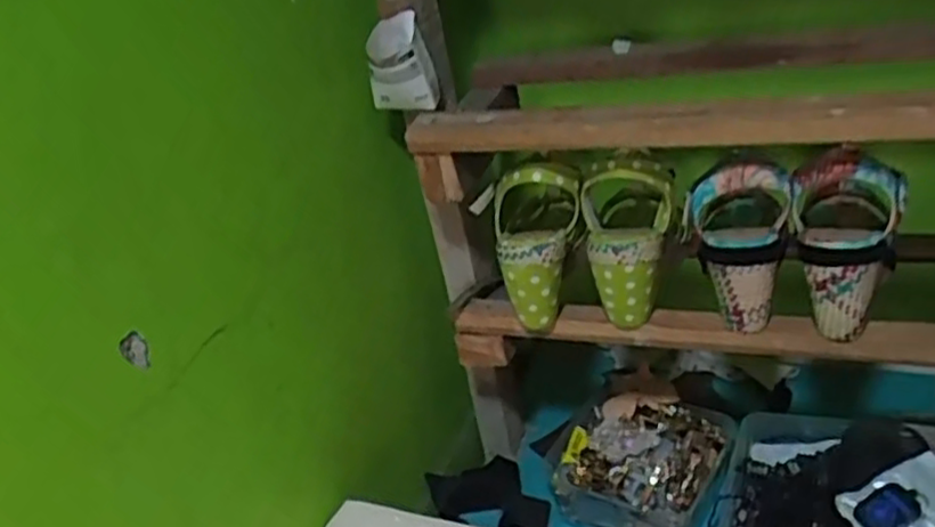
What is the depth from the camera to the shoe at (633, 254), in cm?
71.1
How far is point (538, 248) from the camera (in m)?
0.700
